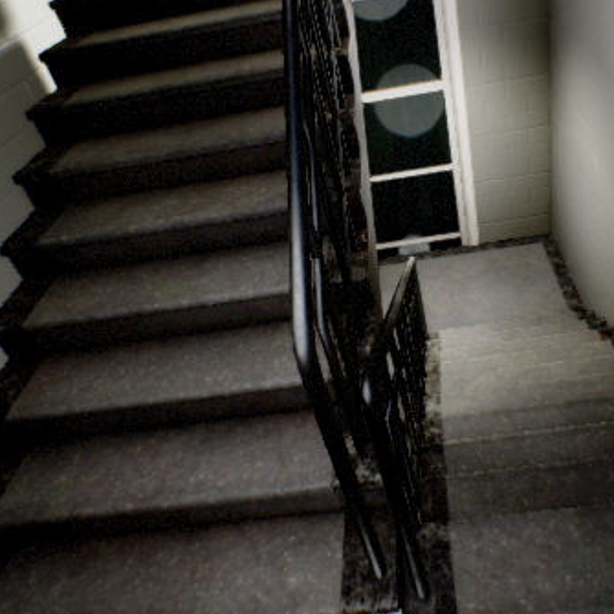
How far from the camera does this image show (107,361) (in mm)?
2397

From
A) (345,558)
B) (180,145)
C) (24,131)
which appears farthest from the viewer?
(24,131)

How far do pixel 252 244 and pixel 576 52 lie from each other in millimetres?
3156

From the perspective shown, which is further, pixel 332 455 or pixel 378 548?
pixel 378 548

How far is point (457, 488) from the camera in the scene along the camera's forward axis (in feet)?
7.69

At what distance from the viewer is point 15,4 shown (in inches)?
112

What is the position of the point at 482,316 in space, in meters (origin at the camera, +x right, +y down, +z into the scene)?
(1.66, 0.07, 5.30)

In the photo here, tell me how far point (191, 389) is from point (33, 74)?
182 cm

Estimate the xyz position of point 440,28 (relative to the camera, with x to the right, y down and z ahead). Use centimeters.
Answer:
(121, -250, 495)

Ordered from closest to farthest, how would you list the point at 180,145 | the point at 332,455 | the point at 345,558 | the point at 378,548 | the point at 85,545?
the point at 332,455 → the point at 378,548 → the point at 345,558 → the point at 85,545 → the point at 180,145

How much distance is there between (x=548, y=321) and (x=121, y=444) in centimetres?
371

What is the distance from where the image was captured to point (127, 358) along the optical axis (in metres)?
2.38

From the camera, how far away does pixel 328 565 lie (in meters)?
1.89

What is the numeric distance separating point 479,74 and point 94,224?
3885 millimetres

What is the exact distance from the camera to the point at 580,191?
453 centimetres

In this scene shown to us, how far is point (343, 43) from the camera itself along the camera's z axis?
2.63m

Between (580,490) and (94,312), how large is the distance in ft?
6.46

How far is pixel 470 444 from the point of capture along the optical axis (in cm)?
268

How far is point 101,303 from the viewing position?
7.87ft

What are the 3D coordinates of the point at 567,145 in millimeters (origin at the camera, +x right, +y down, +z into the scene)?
(2256, -1400, 4703)

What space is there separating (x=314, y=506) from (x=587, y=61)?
3537mm

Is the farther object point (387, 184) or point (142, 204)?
point (387, 184)

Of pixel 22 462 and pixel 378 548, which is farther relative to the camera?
pixel 22 462
